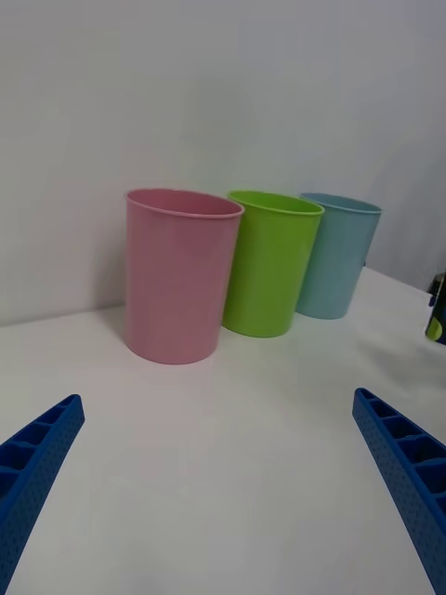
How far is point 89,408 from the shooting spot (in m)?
0.41

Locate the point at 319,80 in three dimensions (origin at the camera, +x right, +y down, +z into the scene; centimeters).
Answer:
(18.4, -41.4, 68.4)

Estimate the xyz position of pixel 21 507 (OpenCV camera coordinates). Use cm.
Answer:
(-5.5, 5.7, 9.9)

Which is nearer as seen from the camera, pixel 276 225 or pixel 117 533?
pixel 117 533

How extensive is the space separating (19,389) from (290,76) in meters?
0.65

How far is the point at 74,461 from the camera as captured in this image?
348mm

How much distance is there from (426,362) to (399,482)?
57.8cm

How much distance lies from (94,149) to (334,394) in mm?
474

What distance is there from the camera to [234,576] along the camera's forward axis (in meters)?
0.28

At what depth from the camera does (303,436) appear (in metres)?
0.42

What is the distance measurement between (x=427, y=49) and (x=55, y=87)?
0.84 meters

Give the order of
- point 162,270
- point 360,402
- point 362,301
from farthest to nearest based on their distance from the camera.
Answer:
point 362,301 > point 162,270 > point 360,402

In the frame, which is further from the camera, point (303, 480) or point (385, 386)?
point (385, 386)

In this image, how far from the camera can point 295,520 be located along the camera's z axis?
0.33 metres

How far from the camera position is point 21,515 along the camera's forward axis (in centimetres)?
9.9

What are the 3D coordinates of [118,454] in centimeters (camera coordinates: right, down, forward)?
(-10.4, 15.5, 36.5)

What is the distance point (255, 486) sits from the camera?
1.160 feet

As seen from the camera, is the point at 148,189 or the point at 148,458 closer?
the point at 148,458

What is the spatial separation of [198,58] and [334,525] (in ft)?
2.01

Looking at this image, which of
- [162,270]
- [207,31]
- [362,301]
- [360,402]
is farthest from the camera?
[362,301]

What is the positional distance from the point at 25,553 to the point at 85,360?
24.5 centimetres

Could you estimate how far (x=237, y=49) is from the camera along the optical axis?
1.838ft

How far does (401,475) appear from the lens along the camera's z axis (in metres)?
0.11
